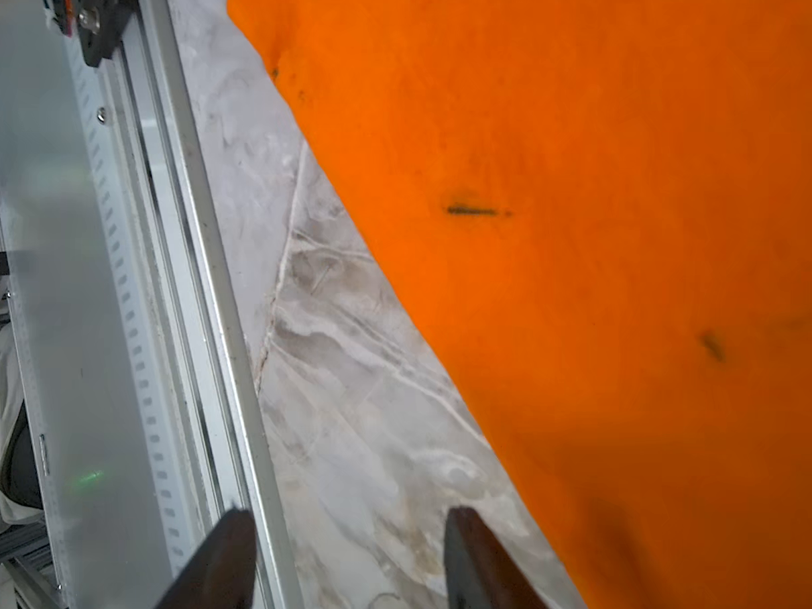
> How far off is the orange t-shirt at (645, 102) from the hand's fingertips?
roughly 9.2 centimetres
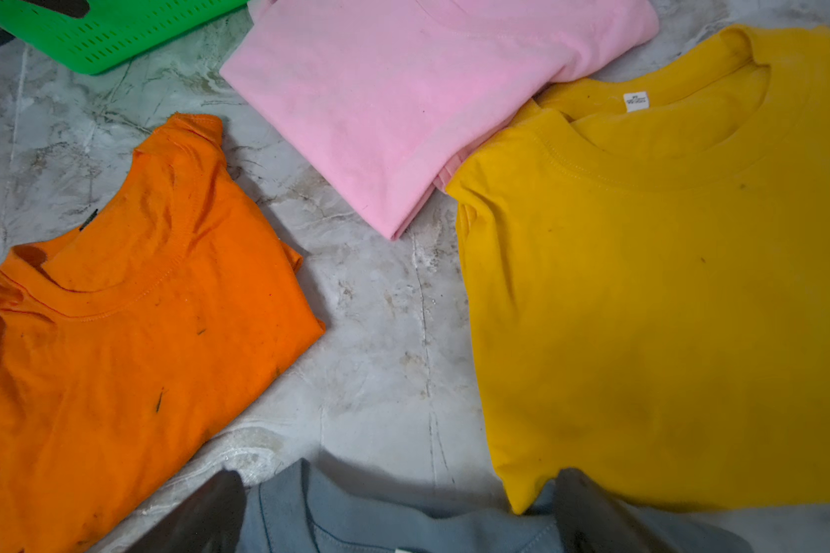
> How far off is the green basket at (95, 42) from the hand's fingertips?
roughly 44.5 centimetres
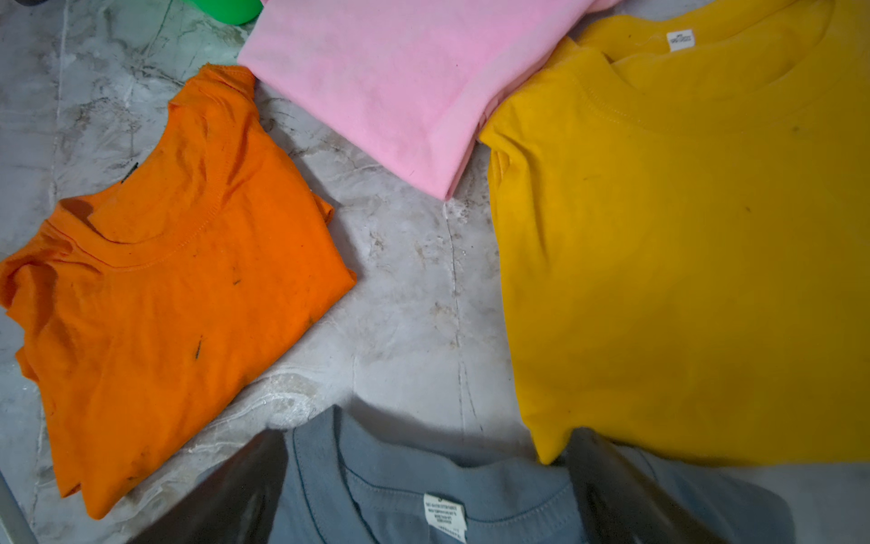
> How far off is the grey t-shirt at (358, 482) from the hand's fingertips?
roughly 10.2 centimetres
